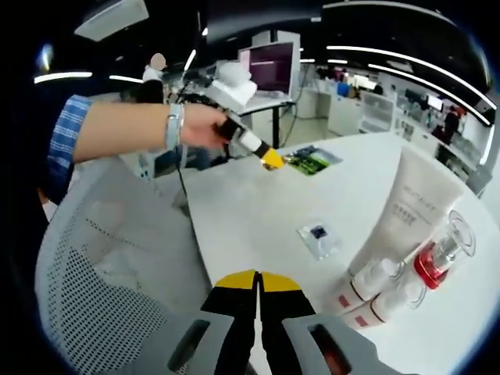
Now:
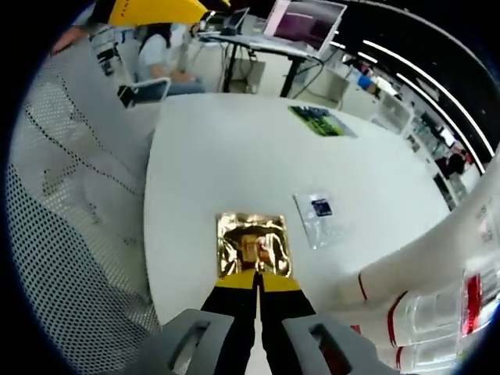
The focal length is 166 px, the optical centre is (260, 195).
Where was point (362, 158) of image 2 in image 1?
[349, 179]
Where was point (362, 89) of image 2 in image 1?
[344, 97]
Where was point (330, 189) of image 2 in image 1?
[324, 216]
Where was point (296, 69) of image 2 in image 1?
[278, 113]
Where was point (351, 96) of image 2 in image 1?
[336, 107]
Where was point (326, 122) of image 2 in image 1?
[313, 159]
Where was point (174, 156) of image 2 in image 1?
[211, 226]
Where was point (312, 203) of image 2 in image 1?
[311, 231]
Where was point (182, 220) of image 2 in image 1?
[230, 264]
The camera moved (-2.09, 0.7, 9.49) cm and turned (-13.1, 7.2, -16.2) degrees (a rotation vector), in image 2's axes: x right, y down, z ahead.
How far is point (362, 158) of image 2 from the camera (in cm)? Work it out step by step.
Match in image 1: (349, 179)
Lens distortion: too large to triangulate
Estimated depth ≈ 29.1 cm
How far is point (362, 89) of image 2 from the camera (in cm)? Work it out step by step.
Match in image 1: (344, 97)
Lens distortion: too large to triangulate
Estimated depth ≈ 188.1 cm
